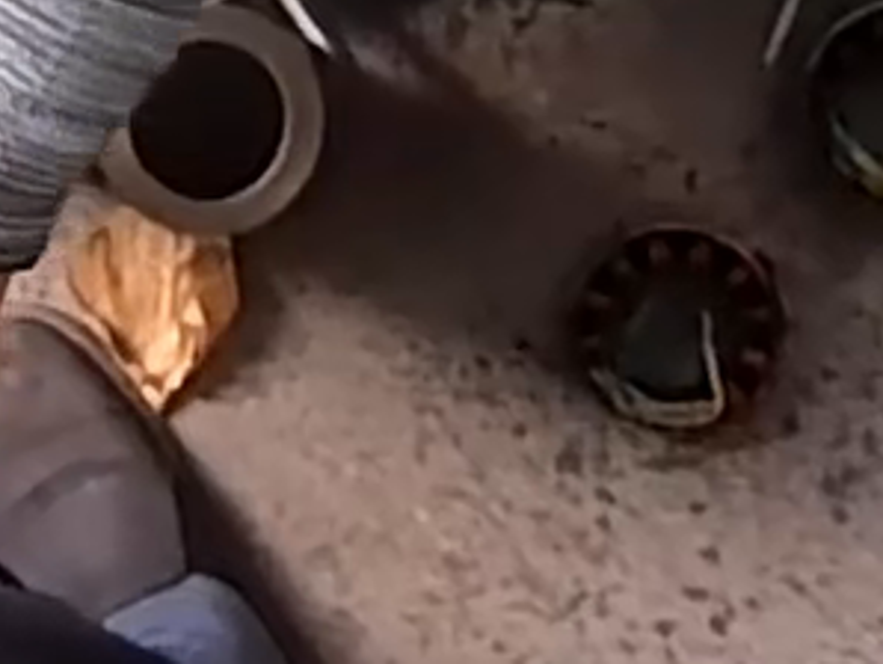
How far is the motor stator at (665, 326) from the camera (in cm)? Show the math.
Endpoints: (570, 326), (786, 326)
Actual size ≈ 9.2 cm
Size in pixels = 786 − 570 = 216 px
Focal length ≈ 1870 px
Depth = focal length × actual size / size in pixels = 1870 × 9.2 / 216 = 79.6 cm
